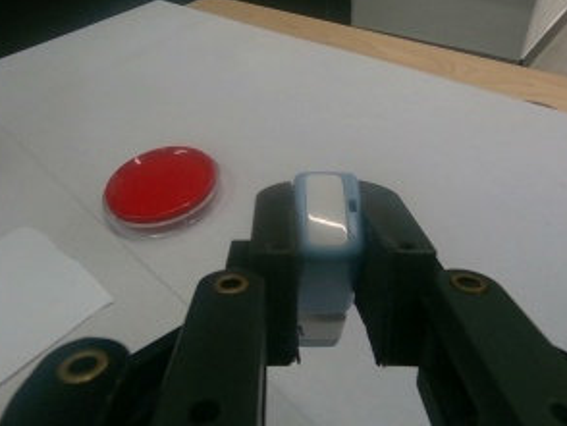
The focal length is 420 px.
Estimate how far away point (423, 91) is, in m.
0.362
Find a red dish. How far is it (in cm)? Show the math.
Position in the image: (162, 186)
Edge pixels: (106, 210), (216, 167)
Apparent span = sqrt((216 - 106)**2 + (210 - 167)**2) = 118 px
True span ~ 7.6 cm
Distance from the camera = focal length * true span / apparent span = 420 * 7.6 / 118 = 27.1 cm
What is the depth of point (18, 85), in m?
0.454
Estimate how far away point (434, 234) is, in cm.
24.3
